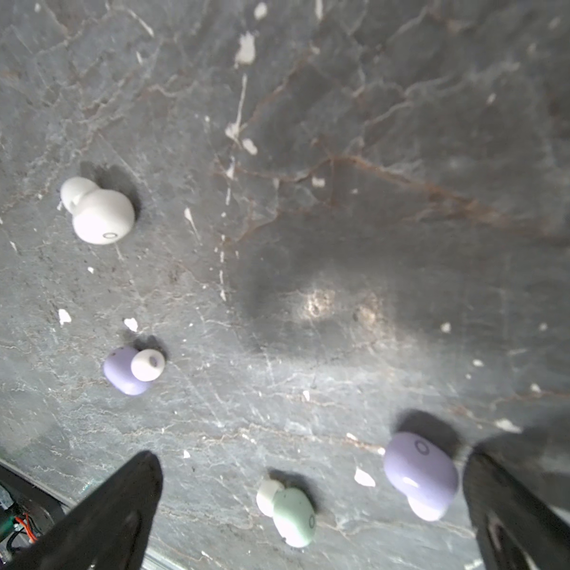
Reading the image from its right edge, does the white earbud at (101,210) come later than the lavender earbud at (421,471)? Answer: yes
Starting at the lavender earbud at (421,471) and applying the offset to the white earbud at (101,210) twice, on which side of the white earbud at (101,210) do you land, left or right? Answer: left
